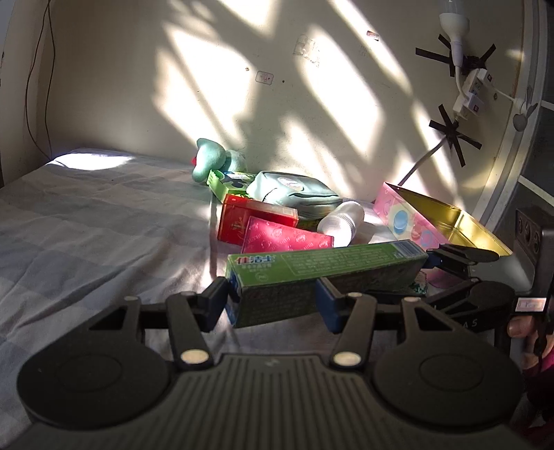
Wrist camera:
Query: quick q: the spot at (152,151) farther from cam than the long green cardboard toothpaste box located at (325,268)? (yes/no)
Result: Yes
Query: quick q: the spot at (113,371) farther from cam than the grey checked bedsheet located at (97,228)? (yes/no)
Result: No
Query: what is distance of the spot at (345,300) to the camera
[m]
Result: About 0.11 m from the camera.
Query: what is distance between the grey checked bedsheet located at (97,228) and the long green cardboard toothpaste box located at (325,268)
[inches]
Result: roughly 10 in
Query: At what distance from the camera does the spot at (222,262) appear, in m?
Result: 0.28 m from the camera.
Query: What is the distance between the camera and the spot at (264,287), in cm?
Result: 14 cm, roughly.
